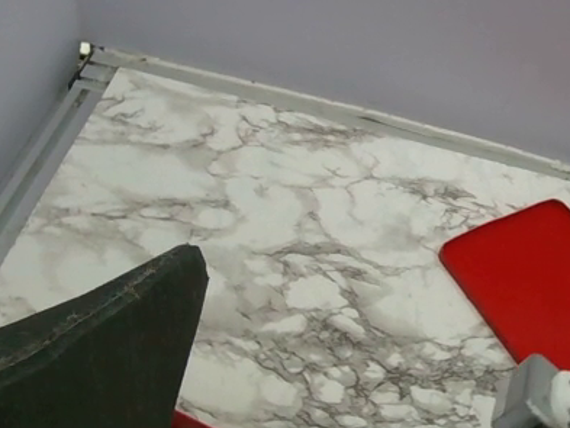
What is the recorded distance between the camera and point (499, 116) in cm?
77.3

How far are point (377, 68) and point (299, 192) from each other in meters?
0.192

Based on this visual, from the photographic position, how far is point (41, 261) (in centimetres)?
59.5

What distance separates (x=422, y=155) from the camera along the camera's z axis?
0.758 metres

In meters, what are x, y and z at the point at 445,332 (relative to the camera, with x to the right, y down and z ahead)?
(0.157, 0.117, 0.603)

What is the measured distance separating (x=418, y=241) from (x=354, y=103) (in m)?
0.221

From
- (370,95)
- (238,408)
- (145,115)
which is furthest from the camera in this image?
(370,95)

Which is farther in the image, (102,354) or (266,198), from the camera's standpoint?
(266,198)

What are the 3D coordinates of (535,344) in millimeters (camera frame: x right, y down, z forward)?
(251, 133, 604)

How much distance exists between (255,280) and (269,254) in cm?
3.3

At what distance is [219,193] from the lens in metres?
0.673

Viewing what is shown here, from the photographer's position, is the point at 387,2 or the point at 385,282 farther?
the point at 387,2

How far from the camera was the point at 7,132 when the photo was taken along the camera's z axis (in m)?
0.684

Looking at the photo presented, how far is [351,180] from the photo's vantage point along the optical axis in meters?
0.714

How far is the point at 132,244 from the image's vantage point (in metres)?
0.619

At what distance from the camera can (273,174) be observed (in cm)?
70.0

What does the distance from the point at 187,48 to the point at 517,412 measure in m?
0.647

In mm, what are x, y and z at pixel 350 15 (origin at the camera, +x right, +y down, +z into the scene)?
(74, -227, 708)

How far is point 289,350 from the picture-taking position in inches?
22.50

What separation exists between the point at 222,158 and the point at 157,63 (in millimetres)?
171

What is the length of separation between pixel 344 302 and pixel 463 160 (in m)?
0.273

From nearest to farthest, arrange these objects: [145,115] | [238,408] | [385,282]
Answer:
[238,408], [385,282], [145,115]
